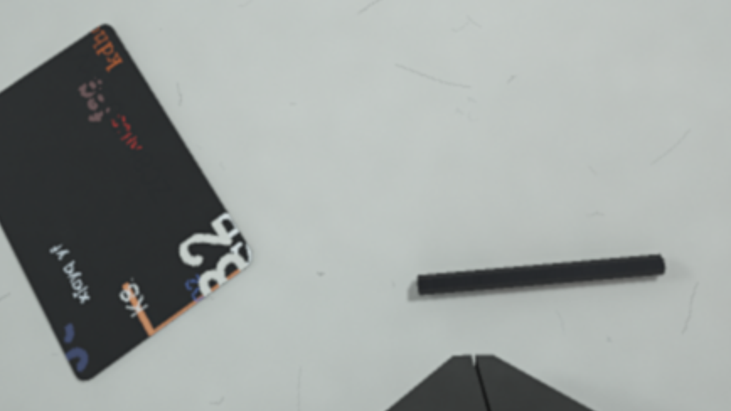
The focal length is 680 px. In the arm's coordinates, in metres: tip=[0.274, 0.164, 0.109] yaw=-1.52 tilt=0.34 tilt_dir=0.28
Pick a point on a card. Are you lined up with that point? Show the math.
Card: pixel (100, 201)
Spot straight below the gripper: (473, 361)
Gap right in the picture: about -0.100 m
Gap up in the picture: about 0.041 m
Picture right, in the arm's axes = (cos(yaw), sin(yaw)) = (cos(-1.52), sin(-1.52)) = (0.051, -0.999)
Picture up, in the arm's axes = (-sin(yaw), cos(yaw)) = (0.999, 0.051)
Move = gap right * picture right + gap up * picture up = -0.100 * (0.051, -0.999) + 0.041 * (0.999, 0.051) = (0.036, 0.102) m
New position = tip + move = (0.274, 0.164) + (0.036, 0.102) = (0.310, 0.266) m
Length of the move = sqrt(0.036^2 + 0.102^2) = 0.108 m
Lined up (within 0.02 m)? 0.108 >= 0.02, so no
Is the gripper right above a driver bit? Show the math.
Driver bit: pixel (541, 275)
Spot straight below the gripper: (473, 361)
Gap right in the picture: about 0.018 m
Gap up in the picture: about 0.020 m
Picture right, in the arm's axes = (cos(yaw), sin(yaw)) = (cos(-1.52), sin(-1.52)) = (0.051, -0.999)
Picture up, in the arm's axes = (-sin(yaw), cos(yaw)) = (0.999, 0.051)
Move = gap right * picture right + gap up * picture up = 0.018 * (0.051, -0.999) + 0.020 * (0.999, 0.051) = (0.021, -0.017) m
New position = tip + move = (0.274, 0.164) + (0.021, -0.017) = (0.295, 0.147) m
Length of the move = sqrt(0.021^2 + (-0.017)^2) = 0.027 m
Lined up (within 0.02 m)? 0.027 >= 0.02, so no
